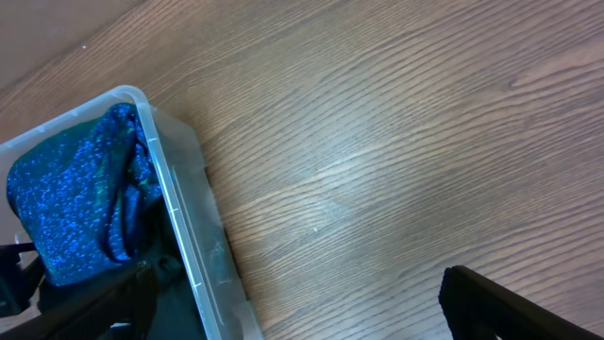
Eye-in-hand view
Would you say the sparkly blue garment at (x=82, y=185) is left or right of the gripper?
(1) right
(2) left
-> 2
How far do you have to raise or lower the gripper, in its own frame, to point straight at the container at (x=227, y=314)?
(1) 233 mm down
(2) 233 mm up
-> 1
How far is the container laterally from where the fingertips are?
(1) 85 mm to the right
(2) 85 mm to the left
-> 2
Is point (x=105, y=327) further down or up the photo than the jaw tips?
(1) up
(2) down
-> 2
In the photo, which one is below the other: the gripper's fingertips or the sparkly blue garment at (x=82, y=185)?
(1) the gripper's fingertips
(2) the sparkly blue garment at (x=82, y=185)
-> 1
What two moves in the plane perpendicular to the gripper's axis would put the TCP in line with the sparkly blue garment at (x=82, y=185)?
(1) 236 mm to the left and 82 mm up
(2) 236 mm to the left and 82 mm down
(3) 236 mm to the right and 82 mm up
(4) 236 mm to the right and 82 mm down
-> 2
